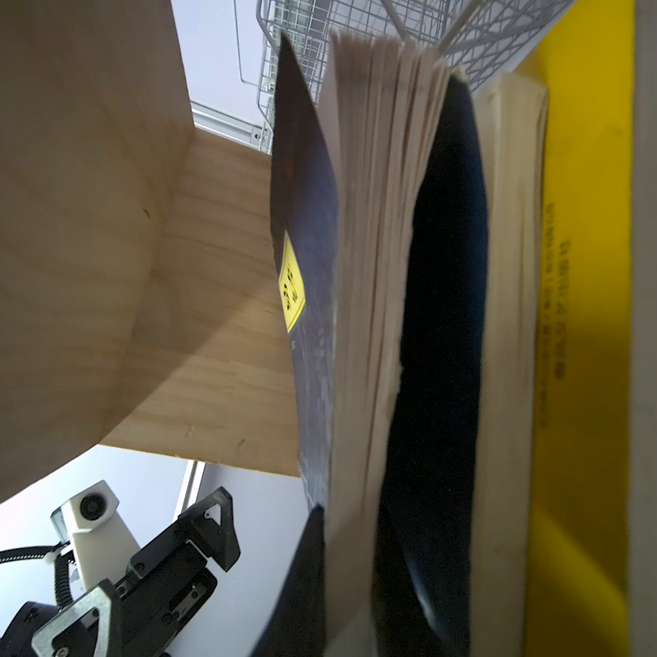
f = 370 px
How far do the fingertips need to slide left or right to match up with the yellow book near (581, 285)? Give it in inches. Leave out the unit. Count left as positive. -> -1.8
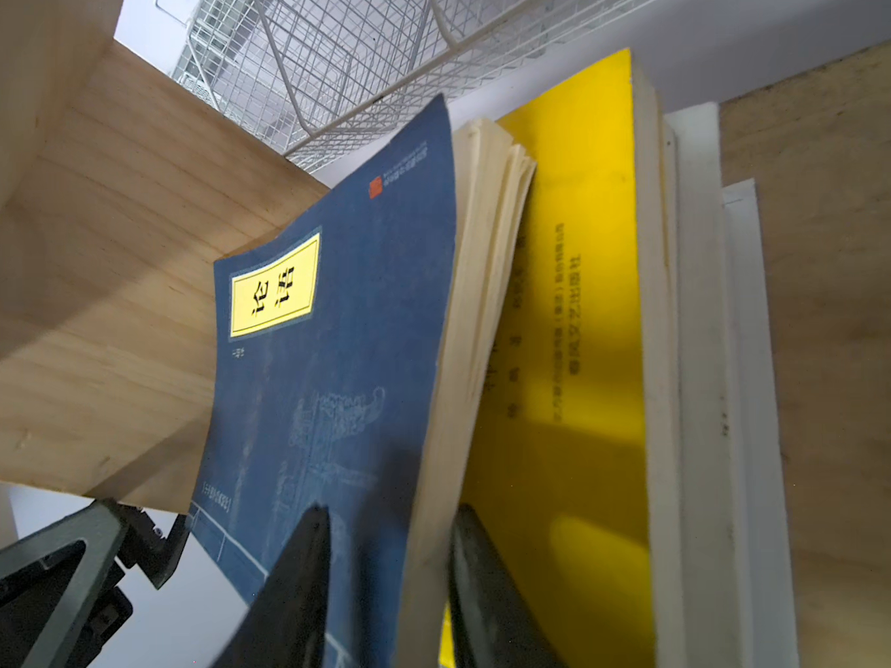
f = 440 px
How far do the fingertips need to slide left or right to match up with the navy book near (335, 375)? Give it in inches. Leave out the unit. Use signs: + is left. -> 0.5
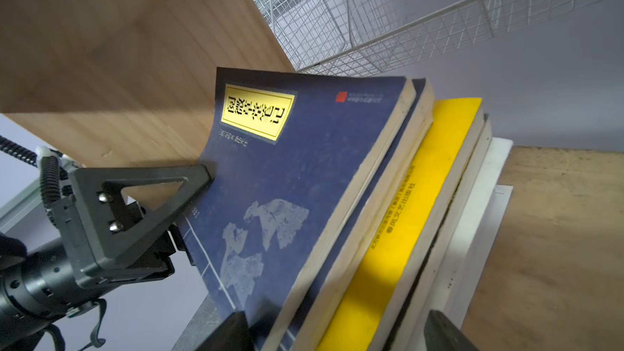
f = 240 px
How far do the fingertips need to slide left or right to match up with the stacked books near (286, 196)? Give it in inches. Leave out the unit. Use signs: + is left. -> 0.9
